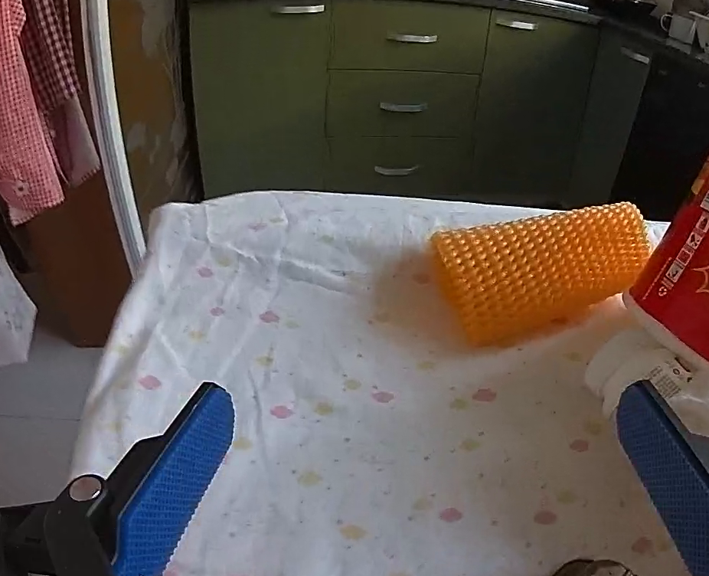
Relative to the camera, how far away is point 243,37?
119.3 cm

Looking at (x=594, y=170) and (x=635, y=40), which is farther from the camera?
(x=594, y=170)

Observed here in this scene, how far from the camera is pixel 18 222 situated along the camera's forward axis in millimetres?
784

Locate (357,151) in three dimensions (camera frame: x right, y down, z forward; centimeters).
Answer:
(0.3, -44.4, 149.3)

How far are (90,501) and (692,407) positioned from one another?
0.659ft

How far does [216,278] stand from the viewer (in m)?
0.281

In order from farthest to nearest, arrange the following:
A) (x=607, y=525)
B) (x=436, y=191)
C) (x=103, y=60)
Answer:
(x=436, y=191) → (x=103, y=60) → (x=607, y=525)

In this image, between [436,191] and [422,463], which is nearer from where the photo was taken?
[422,463]

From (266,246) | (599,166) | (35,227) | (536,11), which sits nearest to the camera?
(266,246)

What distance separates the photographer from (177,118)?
4.012 ft

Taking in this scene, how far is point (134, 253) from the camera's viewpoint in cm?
91.0

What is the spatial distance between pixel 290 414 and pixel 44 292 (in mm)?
1157

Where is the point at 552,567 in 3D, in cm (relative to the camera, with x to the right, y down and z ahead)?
(7.8, 12.0, 16.0)

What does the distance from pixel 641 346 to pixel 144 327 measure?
0.266 metres

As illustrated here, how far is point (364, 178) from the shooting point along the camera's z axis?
1565 mm

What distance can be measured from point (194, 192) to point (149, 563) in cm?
153.8

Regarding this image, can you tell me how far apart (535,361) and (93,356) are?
1223mm

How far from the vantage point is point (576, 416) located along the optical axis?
0.219m

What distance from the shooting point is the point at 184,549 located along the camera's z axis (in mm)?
165

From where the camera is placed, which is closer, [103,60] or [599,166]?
[103,60]

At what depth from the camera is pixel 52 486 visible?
33.87 inches

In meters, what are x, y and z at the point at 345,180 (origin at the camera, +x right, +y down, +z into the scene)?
(-0.034, -0.363, 1.569)

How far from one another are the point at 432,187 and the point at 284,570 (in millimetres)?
1561
